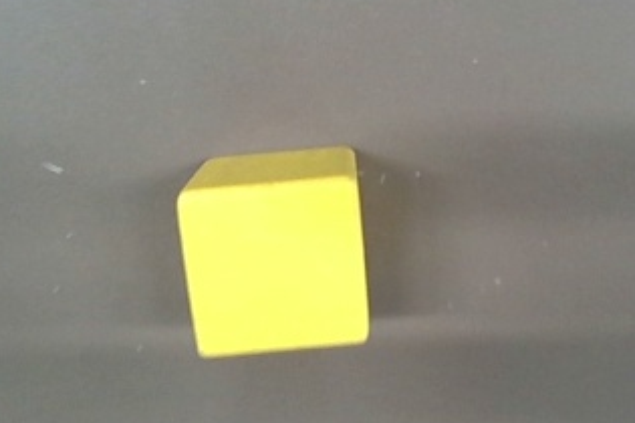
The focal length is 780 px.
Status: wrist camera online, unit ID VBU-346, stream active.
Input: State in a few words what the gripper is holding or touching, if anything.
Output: Nothing; no gripper in view
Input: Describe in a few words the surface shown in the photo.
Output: A plain grey surface with small specks
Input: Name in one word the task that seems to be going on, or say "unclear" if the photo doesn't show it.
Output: Unclear
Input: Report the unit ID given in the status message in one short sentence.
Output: The unit ID is VBU-346.
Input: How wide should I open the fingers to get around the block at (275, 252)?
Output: ~0.051 meters
